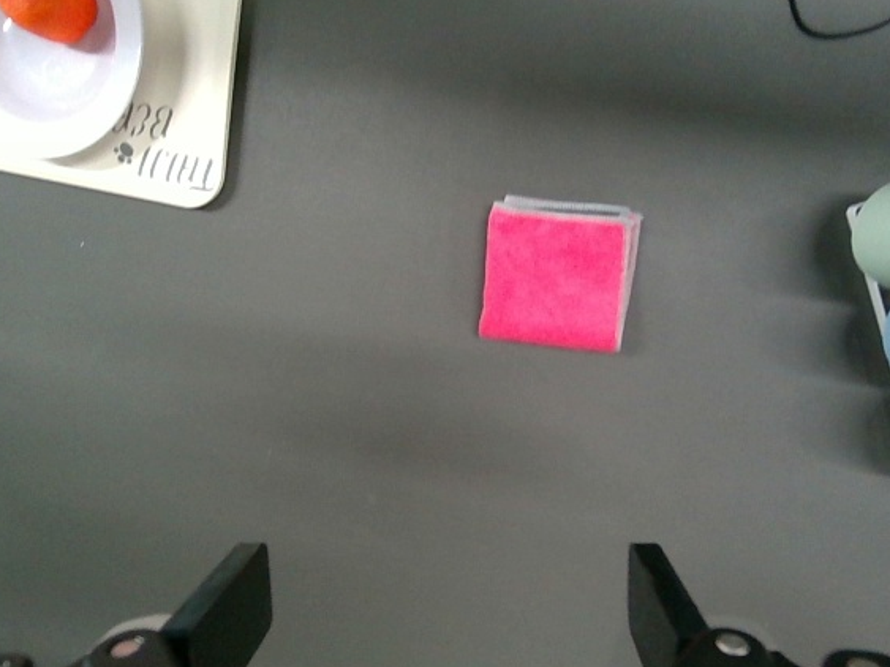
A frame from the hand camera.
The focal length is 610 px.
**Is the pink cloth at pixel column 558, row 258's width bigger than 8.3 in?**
No.

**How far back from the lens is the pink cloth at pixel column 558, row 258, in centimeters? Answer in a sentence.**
In this image, the depth of the pink cloth at pixel column 558, row 258 is roughly 51.0 cm.

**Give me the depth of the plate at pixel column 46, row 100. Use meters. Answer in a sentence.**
The z-distance from the camera to the plate at pixel column 46, row 100 is 0.577 m.

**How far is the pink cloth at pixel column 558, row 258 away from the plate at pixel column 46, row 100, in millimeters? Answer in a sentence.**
The distance of the pink cloth at pixel column 558, row 258 from the plate at pixel column 46, row 100 is about 509 mm.

